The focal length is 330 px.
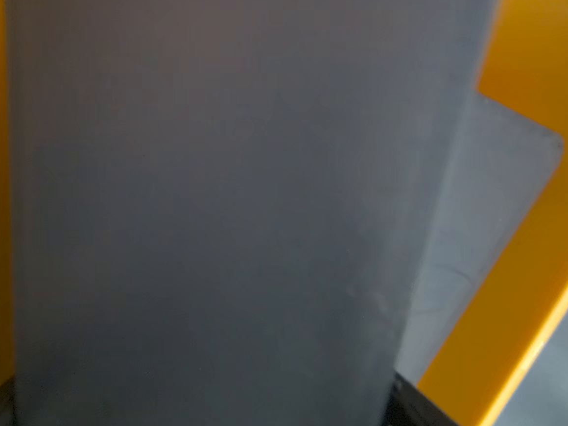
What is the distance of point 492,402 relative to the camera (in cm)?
11.3

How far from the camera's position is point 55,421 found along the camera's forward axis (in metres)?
0.065

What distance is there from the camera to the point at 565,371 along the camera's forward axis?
0.987 ft

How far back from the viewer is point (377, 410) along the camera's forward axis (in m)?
0.075

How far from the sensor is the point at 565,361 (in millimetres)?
291

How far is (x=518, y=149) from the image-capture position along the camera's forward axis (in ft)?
0.344

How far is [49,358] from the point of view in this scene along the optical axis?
0.061m

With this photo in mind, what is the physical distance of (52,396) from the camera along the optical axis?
0.063m
